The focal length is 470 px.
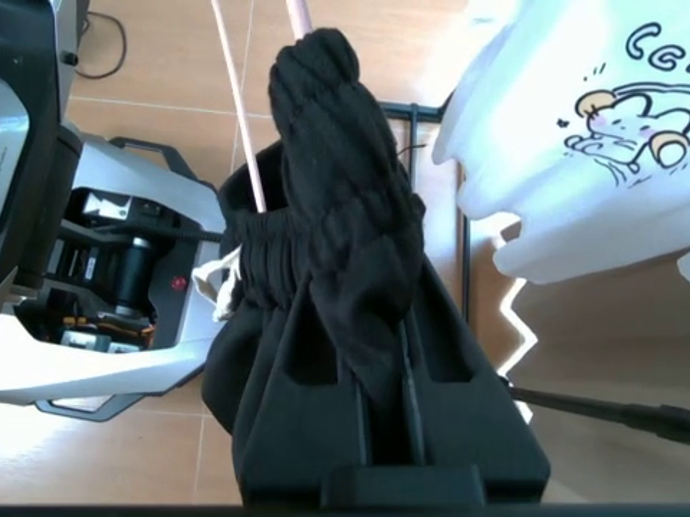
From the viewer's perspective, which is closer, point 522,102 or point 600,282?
point 522,102

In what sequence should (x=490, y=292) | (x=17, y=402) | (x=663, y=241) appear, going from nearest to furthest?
1. (x=663, y=241)
2. (x=17, y=402)
3. (x=490, y=292)

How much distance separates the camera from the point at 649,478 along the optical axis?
789 millimetres

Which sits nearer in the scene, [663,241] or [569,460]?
[663,241]

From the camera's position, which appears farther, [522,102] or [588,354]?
[588,354]

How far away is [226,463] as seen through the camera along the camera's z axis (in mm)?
1213

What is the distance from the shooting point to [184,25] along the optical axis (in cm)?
136.3

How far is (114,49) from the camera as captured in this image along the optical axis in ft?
4.309

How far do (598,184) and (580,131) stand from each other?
0.288ft

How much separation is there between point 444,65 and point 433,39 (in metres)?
0.092

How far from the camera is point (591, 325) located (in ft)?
3.459

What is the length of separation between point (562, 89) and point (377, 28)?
2.929 feet

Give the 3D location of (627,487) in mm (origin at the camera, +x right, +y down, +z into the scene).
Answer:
(497, 405, 826)

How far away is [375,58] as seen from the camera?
139.9 cm

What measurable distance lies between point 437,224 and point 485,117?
19.85 inches

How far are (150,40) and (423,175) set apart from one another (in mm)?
898

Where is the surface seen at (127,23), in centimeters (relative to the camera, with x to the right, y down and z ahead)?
(-64.5, -69.5, 133.2)

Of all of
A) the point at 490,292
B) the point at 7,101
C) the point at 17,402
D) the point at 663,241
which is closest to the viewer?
the point at 7,101

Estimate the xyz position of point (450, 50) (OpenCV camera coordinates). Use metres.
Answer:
(0.326, -0.645, 1.443)

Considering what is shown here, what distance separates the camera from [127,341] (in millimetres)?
1018

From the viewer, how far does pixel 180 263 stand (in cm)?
101.7

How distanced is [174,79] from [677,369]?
1.385m

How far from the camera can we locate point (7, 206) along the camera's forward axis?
1.097ft
